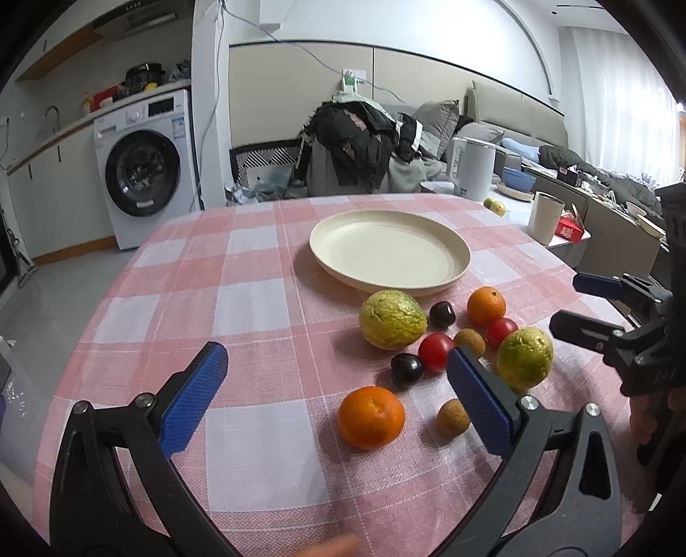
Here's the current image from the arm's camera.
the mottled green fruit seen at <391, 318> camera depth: 18 cm
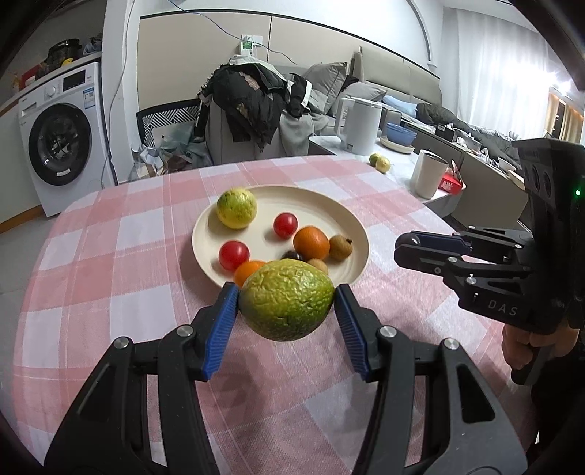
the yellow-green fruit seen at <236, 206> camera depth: 25 cm
